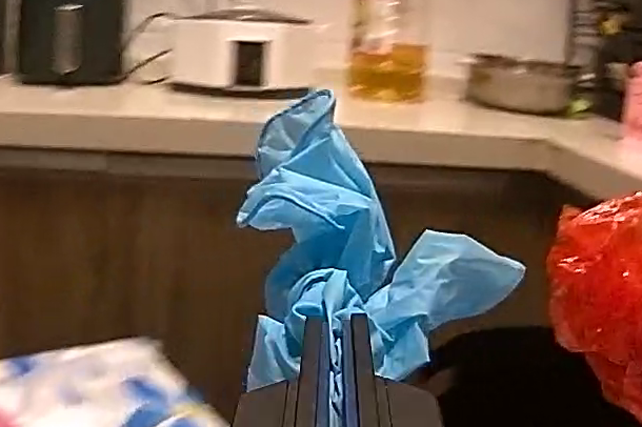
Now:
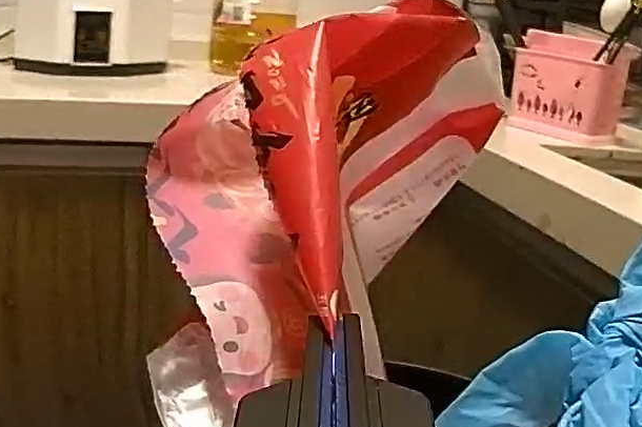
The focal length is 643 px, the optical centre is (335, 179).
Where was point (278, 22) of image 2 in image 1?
[412, 52]
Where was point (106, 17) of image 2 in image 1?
[262, 46]
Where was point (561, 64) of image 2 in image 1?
out of view
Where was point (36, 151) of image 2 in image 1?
[213, 165]
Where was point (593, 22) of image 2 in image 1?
out of view
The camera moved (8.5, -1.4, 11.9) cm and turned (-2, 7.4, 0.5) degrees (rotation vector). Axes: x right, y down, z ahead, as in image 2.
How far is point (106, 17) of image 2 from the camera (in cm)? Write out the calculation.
In image 1: (262, 46)
Lens distortion: too large to triangulate
Estimated depth ≈ 90.8 cm
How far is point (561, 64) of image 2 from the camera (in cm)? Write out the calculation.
In image 1: out of view, so can't triangulate
Estimated depth ≈ 79.5 cm
